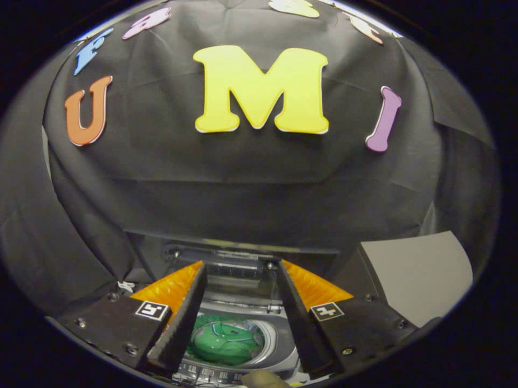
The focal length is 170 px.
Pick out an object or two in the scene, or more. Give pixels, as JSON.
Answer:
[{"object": "green garment", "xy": [225, 340]}, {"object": "grey flat board", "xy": [416, 275]}, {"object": "small top-loading washing machine", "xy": [273, 352]}]

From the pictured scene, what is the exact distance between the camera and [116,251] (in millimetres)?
661

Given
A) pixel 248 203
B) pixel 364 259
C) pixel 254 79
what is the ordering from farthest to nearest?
pixel 248 203 → pixel 254 79 → pixel 364 259

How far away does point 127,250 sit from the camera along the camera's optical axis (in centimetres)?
67.7

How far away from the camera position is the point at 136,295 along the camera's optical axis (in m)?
0.068

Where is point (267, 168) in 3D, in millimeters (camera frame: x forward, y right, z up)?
(490, 24, 83)

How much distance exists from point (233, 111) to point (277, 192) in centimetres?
30.2

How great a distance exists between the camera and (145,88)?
0.320 metres

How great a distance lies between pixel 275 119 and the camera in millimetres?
405

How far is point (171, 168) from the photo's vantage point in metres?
0.467

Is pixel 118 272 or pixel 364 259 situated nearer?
pixel 364 259

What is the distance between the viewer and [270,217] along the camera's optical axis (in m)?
0.587

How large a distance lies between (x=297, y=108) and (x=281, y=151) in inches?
5.74

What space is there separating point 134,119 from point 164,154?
168 mm

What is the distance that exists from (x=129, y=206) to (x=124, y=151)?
9.83 inches

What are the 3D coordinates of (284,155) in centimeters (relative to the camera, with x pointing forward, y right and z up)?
(47.1, 7.4, 12.5)

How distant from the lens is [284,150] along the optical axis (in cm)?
46.3

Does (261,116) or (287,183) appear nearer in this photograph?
(261,116)
